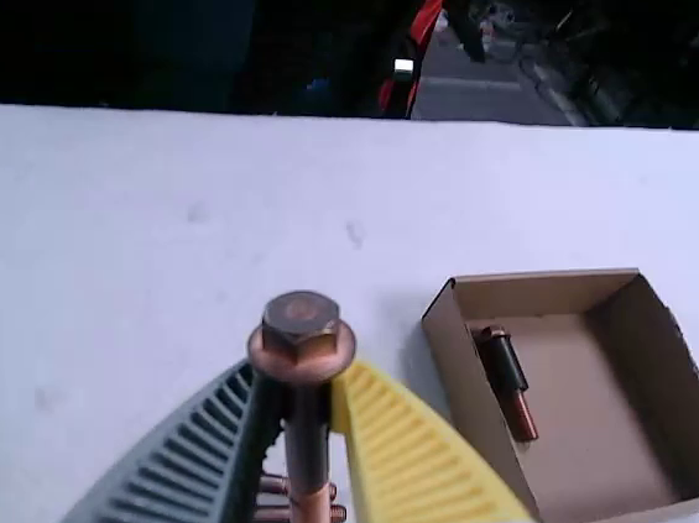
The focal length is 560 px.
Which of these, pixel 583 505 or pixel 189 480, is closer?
pixel 189 480

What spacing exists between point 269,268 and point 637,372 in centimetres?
26.6

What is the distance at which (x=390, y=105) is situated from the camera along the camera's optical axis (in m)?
0.839

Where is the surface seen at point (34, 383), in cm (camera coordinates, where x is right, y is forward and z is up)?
(-16.7, 29.0, -6.5)

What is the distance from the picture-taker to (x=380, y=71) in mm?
764

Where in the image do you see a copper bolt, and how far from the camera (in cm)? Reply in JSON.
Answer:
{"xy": [301, 345], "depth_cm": 11.0}

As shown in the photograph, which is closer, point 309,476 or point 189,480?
point 189,480

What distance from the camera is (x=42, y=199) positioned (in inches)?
14.14

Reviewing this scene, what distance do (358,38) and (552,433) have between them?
546 millimetres

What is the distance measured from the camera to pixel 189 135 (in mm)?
426

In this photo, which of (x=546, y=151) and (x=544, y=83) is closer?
(x=546, y=151)

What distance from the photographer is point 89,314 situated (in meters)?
0.321

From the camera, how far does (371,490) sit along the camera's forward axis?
0.287 ft

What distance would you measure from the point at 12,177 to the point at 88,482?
21.1cm

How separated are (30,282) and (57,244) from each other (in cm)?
3.1

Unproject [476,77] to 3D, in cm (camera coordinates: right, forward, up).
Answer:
(44.2, 196.9, 64.1)

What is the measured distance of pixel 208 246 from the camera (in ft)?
1.216

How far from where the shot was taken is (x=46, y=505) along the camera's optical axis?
25.9cm
